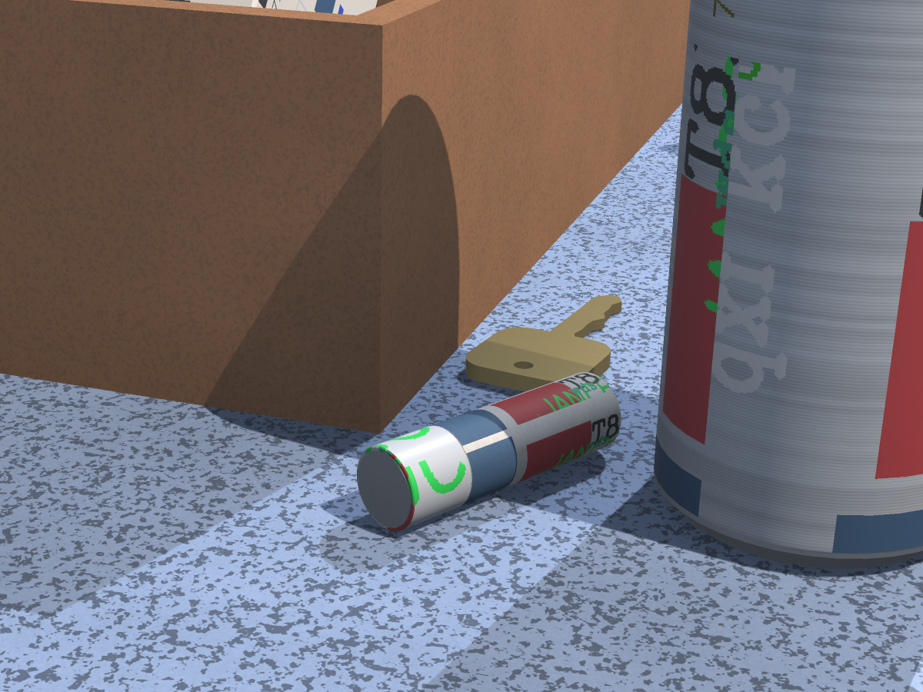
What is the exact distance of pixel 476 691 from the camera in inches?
8.14

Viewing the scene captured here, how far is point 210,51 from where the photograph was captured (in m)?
0.268

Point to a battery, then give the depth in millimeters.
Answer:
(486, 450), 252 millimeters

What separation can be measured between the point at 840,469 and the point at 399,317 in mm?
91

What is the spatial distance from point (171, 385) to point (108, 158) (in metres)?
0.045

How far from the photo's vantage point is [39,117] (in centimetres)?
28.3

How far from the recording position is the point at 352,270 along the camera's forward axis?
10.80 inches

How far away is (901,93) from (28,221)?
16.5 cm

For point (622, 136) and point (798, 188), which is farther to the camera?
point (622, 136)

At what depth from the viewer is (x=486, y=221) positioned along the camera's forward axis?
334mm

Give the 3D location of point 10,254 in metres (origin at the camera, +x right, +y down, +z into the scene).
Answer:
(-0.087, -0.018, 0.296)

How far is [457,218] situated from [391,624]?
0.369ft

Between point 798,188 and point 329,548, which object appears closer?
point 798,188

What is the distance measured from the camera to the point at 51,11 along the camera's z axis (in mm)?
275

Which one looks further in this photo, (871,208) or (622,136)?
(622,136)

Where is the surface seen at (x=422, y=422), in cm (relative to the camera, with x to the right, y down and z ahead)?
(-0.7, 1.4, 28.9)

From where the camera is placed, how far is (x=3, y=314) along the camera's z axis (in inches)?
11.86

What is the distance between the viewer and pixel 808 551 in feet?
0.774
